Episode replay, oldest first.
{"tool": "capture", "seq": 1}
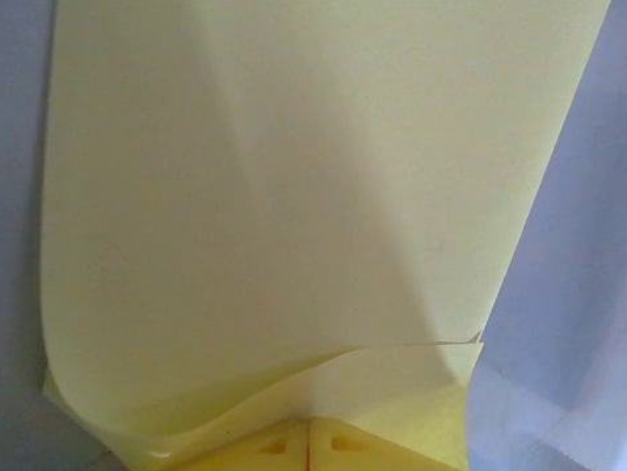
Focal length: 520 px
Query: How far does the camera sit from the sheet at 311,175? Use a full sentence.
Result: Along the camera's viewing axis, the sheet at 311,175 is 7.6 centimeters out.
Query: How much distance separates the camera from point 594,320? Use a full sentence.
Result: The camera sees point 594,320 at a depth of 19.3 centimeters.
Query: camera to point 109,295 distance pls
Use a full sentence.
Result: The camera's distance to point 109,295 comes out to 6.0 centimeters.
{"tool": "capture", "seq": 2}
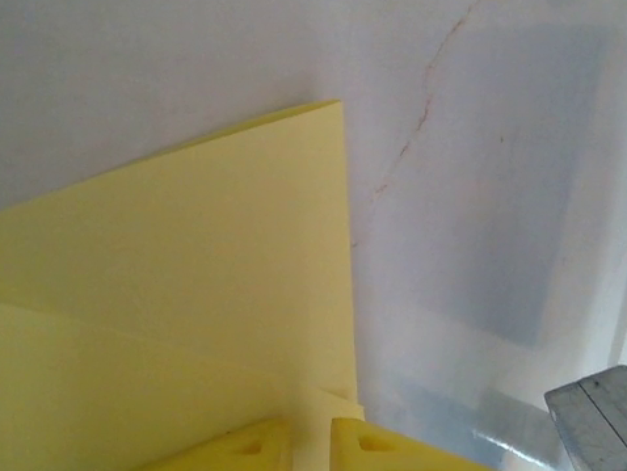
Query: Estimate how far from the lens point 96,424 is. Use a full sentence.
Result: From the viewpoint of this photo, point 96,424 is 6.4 centimeters away.
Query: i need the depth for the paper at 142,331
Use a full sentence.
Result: The camera sees the paper at 142,331 at a depth of 6.5 centimeters.
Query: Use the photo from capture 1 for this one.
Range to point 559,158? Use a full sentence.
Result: From where the picture was taken, point 559,158 is about 13.0 centimeters away.
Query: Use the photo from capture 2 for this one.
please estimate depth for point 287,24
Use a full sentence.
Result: The estimated depth of point 287,24 from the camera is 7.5 centimeters.
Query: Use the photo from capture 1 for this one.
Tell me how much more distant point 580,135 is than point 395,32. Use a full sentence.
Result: The distance from the camera to point 580,135 minus the distance to point 395,32 comes out to 5.6 centimeters.
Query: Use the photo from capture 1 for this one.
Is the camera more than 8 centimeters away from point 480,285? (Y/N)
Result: Y.
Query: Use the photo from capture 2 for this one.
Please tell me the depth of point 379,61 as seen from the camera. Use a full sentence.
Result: The scene depth at point 379,61 is 9.3 centimeters.
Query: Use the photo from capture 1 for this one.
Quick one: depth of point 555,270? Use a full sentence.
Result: Along the camera's viewing axis, point 555,270 is 15.1 centimeters out.
